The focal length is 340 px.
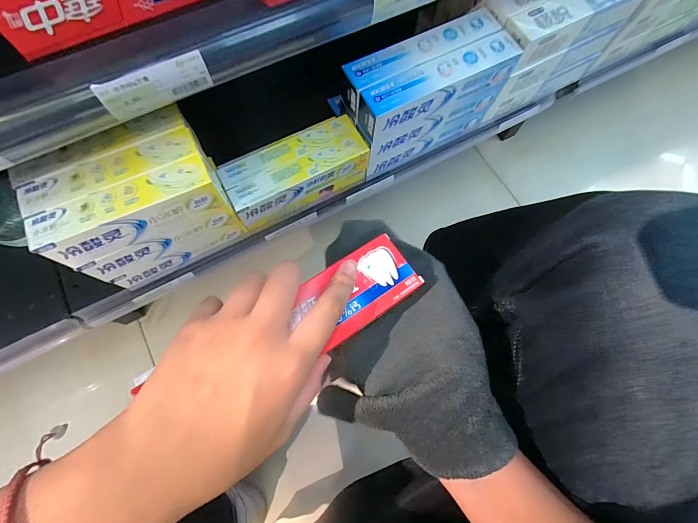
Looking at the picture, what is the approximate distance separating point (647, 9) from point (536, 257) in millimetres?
565

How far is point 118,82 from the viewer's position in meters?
0.276

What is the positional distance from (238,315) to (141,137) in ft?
0.998

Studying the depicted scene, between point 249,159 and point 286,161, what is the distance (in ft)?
0.161

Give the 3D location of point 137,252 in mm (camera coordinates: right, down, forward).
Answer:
(-260, -11, 416)

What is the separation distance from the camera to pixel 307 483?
0.572 m

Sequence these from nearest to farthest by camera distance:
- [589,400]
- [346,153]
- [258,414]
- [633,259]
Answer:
[258,414] → [633,259] → [589,400] → [346,153]

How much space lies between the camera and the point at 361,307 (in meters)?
0.231

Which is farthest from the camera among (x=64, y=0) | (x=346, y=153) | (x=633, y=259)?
(x=346, y=153)

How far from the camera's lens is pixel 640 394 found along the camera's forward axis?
0.195 m

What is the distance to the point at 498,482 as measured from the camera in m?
0.220

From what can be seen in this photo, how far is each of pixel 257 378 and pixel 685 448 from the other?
0.243 metres

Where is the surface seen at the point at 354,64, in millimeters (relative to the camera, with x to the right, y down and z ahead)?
(7, -249, 427)

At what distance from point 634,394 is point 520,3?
1.643 feet

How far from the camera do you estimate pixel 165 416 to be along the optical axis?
0.509 feet

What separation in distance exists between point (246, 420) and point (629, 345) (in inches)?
8.39

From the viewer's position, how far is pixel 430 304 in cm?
25.1

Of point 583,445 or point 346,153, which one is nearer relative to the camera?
point 583,445

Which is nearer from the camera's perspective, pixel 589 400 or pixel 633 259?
pixel 633 259

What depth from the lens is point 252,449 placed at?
0.553ft

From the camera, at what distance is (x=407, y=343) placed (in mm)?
234

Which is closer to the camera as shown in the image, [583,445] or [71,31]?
[583,445]

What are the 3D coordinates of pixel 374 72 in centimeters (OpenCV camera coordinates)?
(3.1, -23.8, 42.6)
